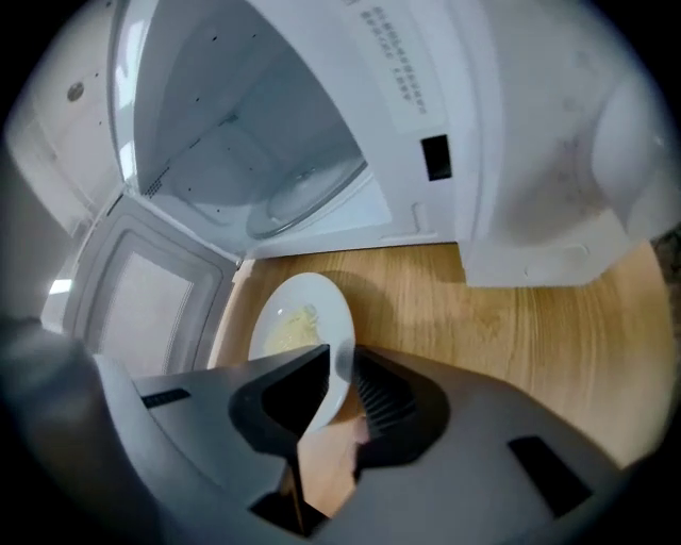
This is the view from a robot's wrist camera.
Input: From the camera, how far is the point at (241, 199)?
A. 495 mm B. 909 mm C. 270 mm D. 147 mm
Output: C
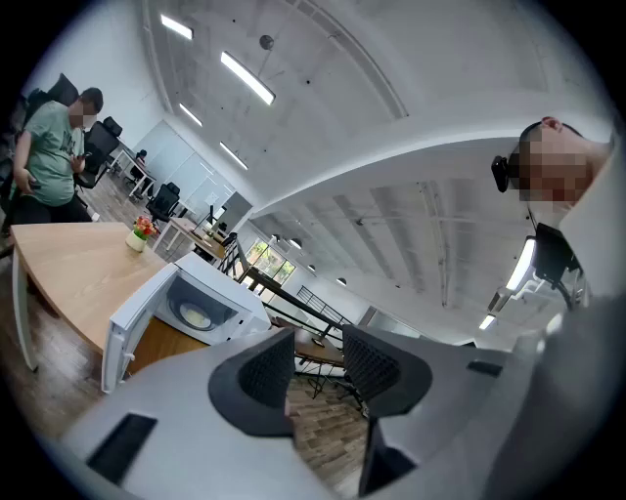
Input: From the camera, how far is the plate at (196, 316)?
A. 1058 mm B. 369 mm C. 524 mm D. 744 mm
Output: C
